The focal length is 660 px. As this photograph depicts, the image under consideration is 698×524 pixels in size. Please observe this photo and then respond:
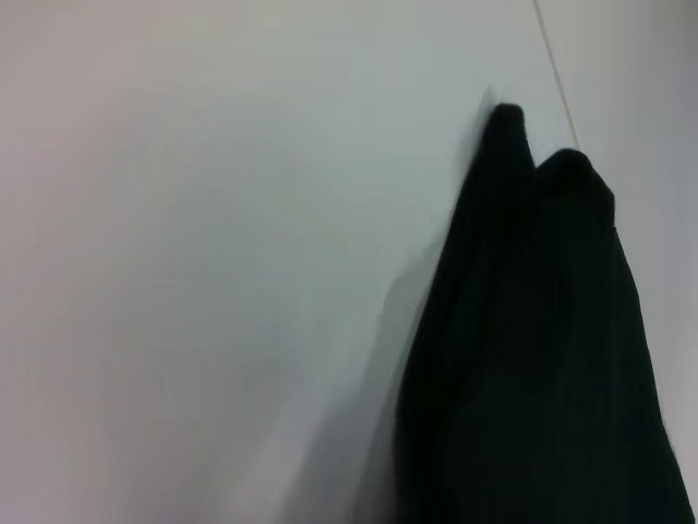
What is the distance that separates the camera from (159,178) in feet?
0.46

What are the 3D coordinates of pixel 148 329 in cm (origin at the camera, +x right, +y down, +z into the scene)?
(-3.9, 1.3, 13.6)

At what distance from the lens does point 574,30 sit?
38.7 centimetres

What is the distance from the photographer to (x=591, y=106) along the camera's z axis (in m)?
0.41

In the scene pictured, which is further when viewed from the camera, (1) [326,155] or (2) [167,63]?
(1) [326,155]

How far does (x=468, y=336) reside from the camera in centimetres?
24.2

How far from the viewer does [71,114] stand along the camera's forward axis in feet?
0.41

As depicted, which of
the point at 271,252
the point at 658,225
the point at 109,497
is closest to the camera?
the point at 109,497

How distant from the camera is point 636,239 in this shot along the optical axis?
492 mm

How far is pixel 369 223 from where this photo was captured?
0.20 metres

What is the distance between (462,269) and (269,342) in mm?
111

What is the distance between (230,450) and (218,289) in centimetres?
3.6

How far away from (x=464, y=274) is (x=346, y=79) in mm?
92

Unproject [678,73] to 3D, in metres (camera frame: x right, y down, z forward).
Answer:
(0.339, -0.193, 0.673)

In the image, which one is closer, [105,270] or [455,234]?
[105,270]

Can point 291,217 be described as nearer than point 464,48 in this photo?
Yes

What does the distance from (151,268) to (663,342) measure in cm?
51.8

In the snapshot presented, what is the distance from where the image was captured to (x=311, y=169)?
17.9cm

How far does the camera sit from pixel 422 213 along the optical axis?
0.747ft

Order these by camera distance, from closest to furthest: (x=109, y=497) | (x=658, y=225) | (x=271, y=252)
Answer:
(x=109, y=497)
(x=271, y=252)
(x=658, y=225)

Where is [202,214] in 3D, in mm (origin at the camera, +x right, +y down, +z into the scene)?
(-31, -11, 149)

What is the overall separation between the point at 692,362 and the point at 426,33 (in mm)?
558

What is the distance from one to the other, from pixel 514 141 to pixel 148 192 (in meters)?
0.20
